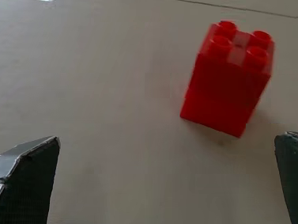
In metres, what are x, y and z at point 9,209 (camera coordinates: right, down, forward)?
(-0.030, 0.021, 0.066)

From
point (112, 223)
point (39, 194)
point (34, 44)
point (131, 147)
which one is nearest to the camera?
point (39, 194)

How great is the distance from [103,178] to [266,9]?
218 mm

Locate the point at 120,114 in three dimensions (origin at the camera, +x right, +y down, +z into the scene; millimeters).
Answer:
(-15, 1, 159)

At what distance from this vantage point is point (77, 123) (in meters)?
0.150

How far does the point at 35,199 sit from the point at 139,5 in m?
0.194

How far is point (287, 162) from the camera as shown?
94 mm

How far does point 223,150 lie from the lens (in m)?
0.155

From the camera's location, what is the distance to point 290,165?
92 millimetres

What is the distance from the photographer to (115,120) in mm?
156

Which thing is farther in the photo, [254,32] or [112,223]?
[254,32]

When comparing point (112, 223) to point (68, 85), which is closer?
point (112, 223)

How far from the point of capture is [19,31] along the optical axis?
0.195 m

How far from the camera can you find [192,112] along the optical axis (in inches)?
6.31

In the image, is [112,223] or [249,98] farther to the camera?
[249,98]

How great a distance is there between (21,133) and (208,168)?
0.086 metres

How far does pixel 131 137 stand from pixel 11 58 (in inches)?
3.41

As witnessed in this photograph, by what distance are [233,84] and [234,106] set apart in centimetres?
1.2

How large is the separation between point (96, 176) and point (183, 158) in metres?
0.042

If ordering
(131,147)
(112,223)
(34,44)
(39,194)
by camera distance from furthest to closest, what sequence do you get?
1. (34,44)
2. (131,147)
3. (112,223)
4. (39,194)

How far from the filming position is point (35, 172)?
3.21 inches

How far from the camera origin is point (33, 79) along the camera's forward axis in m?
0.167

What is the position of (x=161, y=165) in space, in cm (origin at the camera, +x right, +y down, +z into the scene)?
(0.5, 2.4, 14.1)
